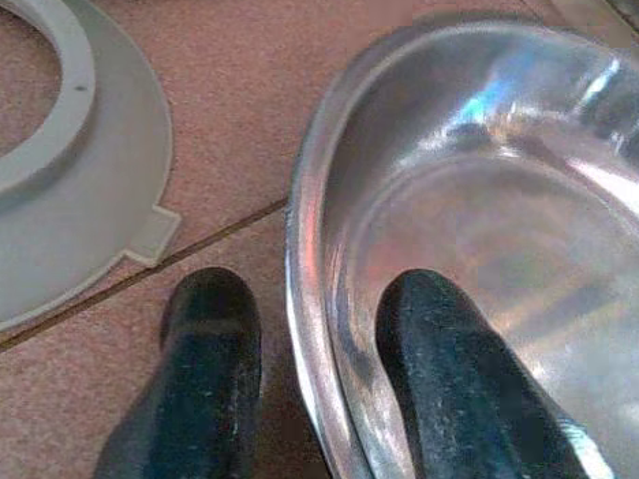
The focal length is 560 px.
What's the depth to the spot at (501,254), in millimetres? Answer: around 154 mm
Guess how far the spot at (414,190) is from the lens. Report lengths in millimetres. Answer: around 150 mm
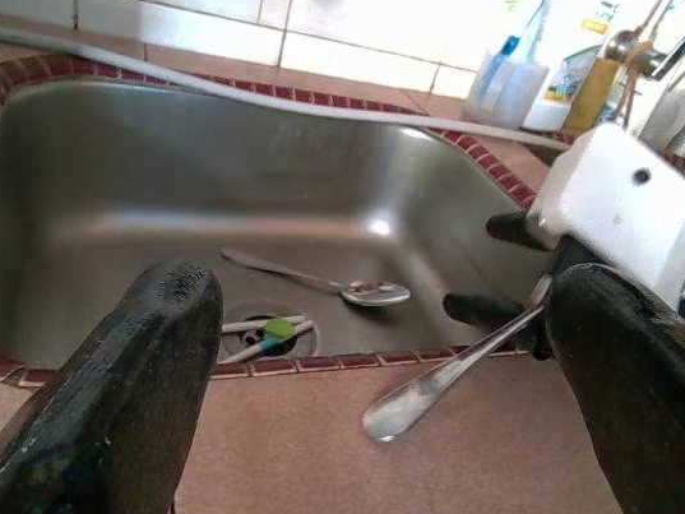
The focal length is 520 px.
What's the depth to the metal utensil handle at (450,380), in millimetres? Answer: around 211 mm
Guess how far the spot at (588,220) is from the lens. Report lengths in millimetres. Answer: around 173 mm
